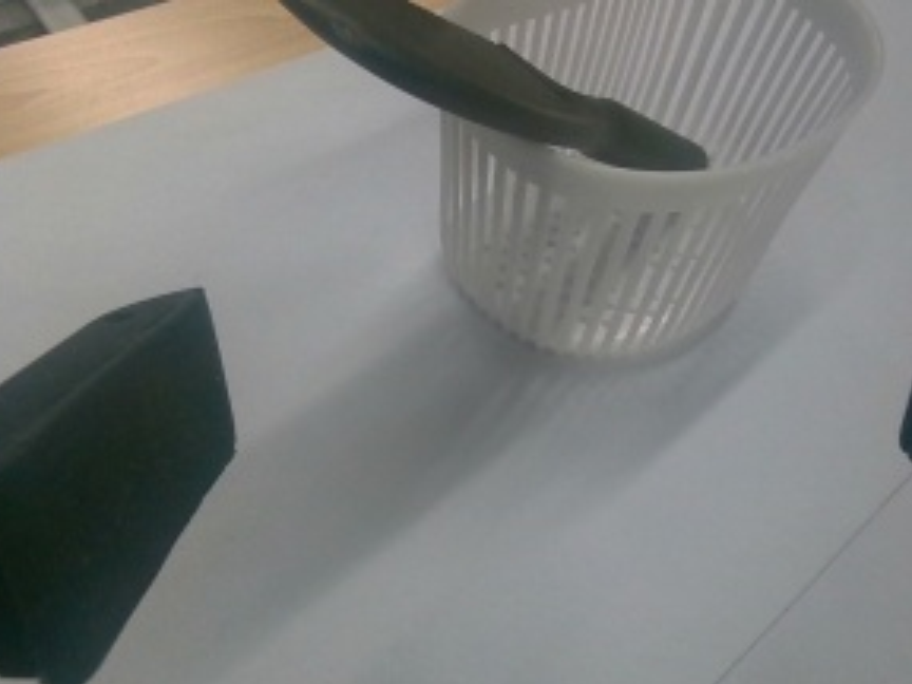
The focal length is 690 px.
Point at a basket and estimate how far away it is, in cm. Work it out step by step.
Pixel: (603, 254)
Opposite edges: (444, 178), (809, 178)
Size in the image = 809 - 444 = 365 px
Real size ≈ 10.4 cm
Distance = focal length · real size / size in the image = 690 · 10.4 / 365 = 19.7 cm
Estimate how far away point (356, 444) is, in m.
0.217
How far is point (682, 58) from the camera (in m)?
0.259
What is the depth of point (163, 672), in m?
0.176
